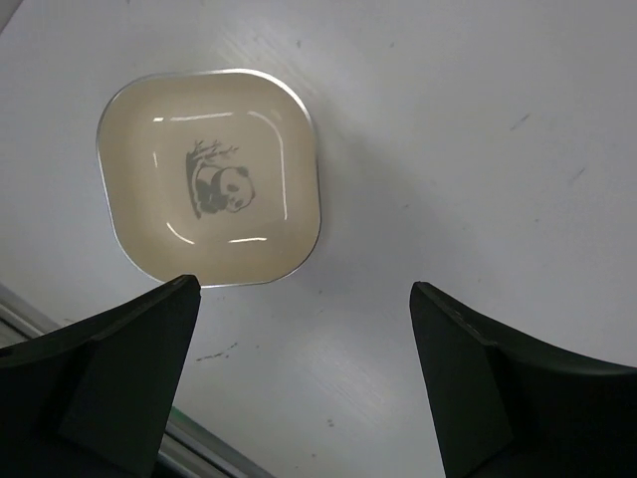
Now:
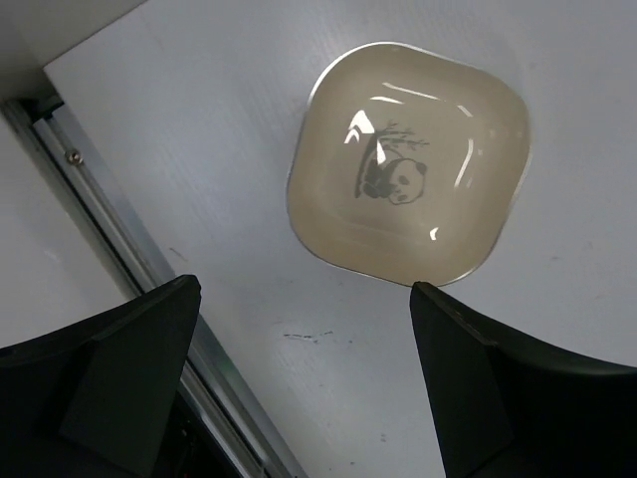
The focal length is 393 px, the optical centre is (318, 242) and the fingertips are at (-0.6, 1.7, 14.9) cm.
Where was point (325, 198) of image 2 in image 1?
[167, 231]
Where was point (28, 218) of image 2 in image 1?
out of view
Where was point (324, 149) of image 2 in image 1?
[144, 186]
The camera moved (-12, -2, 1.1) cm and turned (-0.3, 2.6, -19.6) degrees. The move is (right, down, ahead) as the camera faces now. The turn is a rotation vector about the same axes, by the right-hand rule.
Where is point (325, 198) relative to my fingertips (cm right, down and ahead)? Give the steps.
Match in image 1: (167, 231)
Lens distortion: small
Without the rotation = (167, 231) rotated by (0.3, -2.6, 19.6) degrees = (160, 175)
Disparity in x = 160 - 325 = -165 px
Pixels from centre = 160 - 318 = -158 px
Depth = (focal length * move right - pixels from centre * move ahead) / disparity = (393 * (-12) - (-158) * 1.1) / (-165) = (-4716 - (-173.8)) / (-165) = -4542.2 / (-165) = 27.5 cm
Right of the camera = (x - centre x) * depth / focal length = (325 - 318) * 27.5 / 393 = 0.5 cm
Down from the camera = (y - centre y) * depth / focal length = (198 - 242) * 27.5 / 393 = -3.1 cm
From the fingertips = (right, down, depth) - fingertips = (0.5, -3.1, 27.5) - (-0.6, 1.7, 14.9) = (1.1, -4.8, 12.6) cm
Is that point where the fingertips would close? no
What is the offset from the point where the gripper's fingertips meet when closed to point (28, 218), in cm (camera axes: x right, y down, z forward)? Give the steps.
Match in image 1: out of view, so can't triangulate
Depth ~ 29.0 cm
Right of the camera ~ -21.8 cm
Down from the camera ~ -1.8 cm
From the fingertips = (right, down, depth) - fingertips = (-21.8, -1.8, 29.0) - (-0.6, 1.7, 14.9) = (-21.2, -3.5, 14.1) cm
Is that point where the fingertips would close? no
